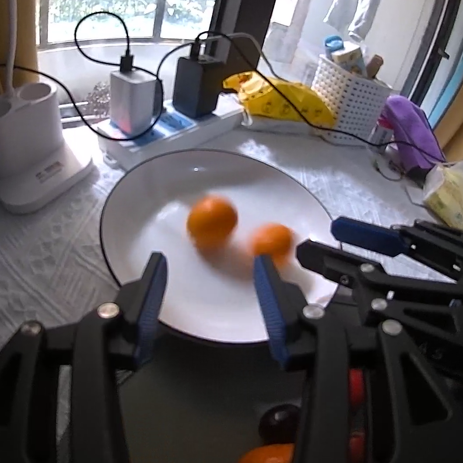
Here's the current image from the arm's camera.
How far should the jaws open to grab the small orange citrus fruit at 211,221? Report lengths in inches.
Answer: 1.3
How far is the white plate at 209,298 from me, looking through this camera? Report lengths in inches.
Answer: 6.5
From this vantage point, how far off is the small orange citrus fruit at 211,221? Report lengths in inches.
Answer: 7.1
